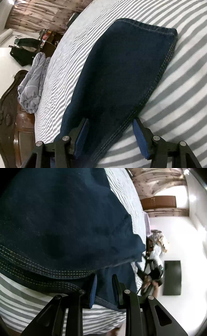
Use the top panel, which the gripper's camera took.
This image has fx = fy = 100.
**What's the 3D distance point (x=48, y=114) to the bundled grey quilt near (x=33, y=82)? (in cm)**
About 68.7 centimeters.

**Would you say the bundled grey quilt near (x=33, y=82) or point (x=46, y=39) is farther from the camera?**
The more distant is point (x=46, y=39).

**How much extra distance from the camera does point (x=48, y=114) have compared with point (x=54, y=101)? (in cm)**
6.3 centimeters farther.

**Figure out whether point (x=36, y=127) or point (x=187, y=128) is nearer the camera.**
Looks like point (x=187, y=128).

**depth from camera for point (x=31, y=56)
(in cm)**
177.7 centimeters or so.

